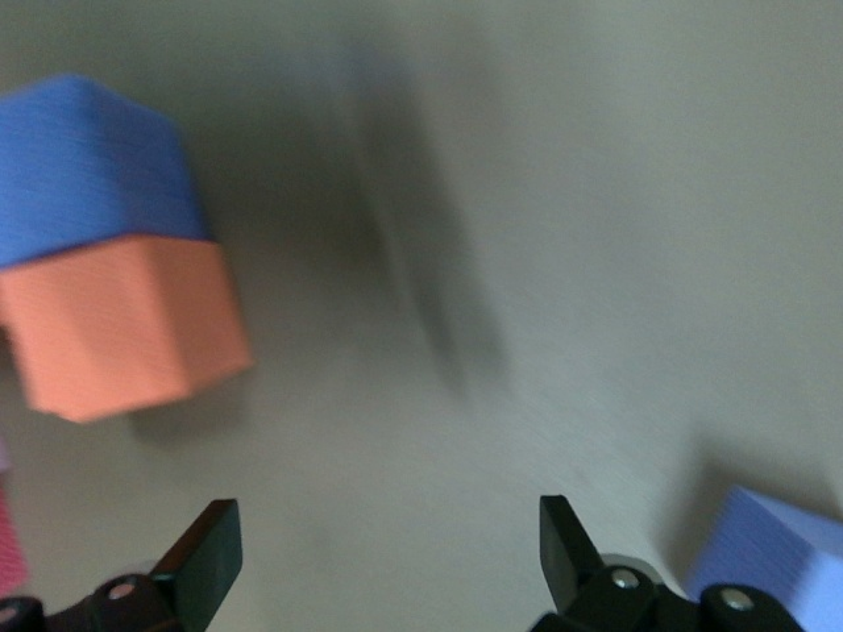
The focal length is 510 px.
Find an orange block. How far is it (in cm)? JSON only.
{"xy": [121, 325], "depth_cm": 18.1}
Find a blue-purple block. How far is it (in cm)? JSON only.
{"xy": [92, 161], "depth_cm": 17.7}
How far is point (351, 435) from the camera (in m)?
0.24
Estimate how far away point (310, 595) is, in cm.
25.4
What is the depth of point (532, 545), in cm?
24.6
